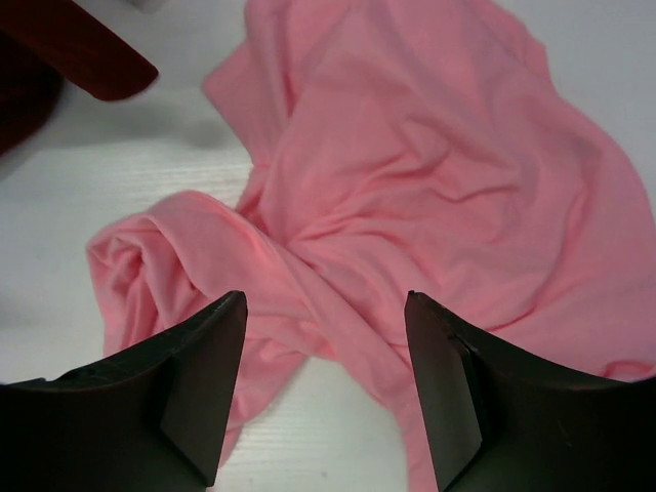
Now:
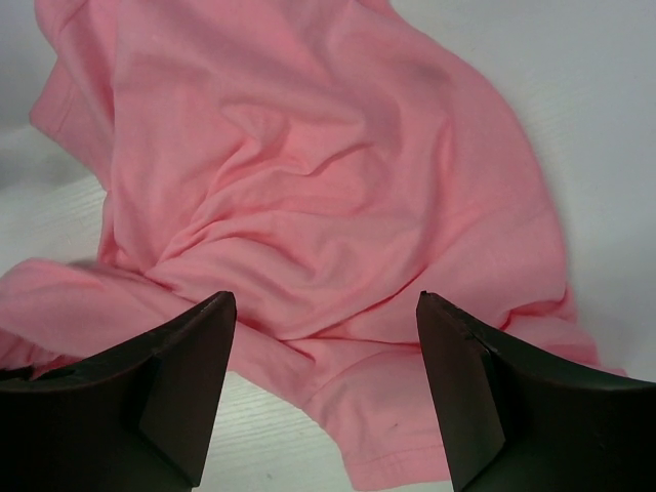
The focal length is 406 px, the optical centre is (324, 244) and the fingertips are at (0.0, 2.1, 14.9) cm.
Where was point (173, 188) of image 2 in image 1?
[324, 178]
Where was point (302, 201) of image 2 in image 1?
[443, 221]
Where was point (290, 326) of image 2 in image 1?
[400, 332]
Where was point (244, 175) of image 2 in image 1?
[394, 185]
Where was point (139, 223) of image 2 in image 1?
[284, 201]
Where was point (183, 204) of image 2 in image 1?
[327, 195]
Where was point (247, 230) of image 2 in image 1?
[390, 232]
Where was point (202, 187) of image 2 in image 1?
[350, 184]
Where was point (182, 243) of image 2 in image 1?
[321, 228]
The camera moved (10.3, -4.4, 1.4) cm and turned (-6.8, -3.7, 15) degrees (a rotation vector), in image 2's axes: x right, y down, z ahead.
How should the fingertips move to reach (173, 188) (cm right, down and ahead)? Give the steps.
In image 1: (324, 178)
Lens distortion: small
Without the rotation = (324, 178) rotated by (6.8, 3.7, -15) degrees = (326, 127)
Shift in x = 326 - 173 = 153 px
Pixels from centre = 326 - 324 = 2 px
Depth = (focal length * move right - pixels from centre * move ahead) / shift = (406 * 10.3 - 2 * 1.4) / 153 = (4181.8 - 2.8) / 153 = 4179 / 153 = 27.3 cm
Right of the camera: about -10.3 cm
Down from the camera: about -3.8 cm
Offset = (right, down, depth) - fingertips = (-10.3, -3.8, 27.3) - (0.0, 2.1, 14.9) = (-10.3, -5.9, 12.4) cm
If I closed now, would that point be between the fingertips? no
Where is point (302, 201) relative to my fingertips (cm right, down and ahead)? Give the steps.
In image 1: (443, 221)
Lens distortion: small
Without the rotation = (443, 221) rotated by (6.8, 3.7, -15) degrees = (457, 137)
Shift in x = 457 - 302 = 155 px
Pixels from centre = 457 - 324 = 133 px
Depth = (focal length * move right - pixels from centre * move ahead) / shift = (406 * 10.3 - 133 * 1.4) / 155 = (4181.8 - 186.2) / 155 = 3995.6 / 155 = 25.8 cm
Right of the camera = (x - centre x) * depth / focal length = (302 - 324) * 25.8 / 406 = -1.4 cm
Down from the camera = (y - centre y) * depth / focal length = (201 - 244) * 25.8 / 406 = -2.7 cm
Offset = (right, down, depth) - fingertips = (-1.4, -2.7, 25.8) - (0.0, 2.1, 14.9) = (-1.4, -4.8, 10.9) cm
If I closed now, would that point be between the fingertips? no
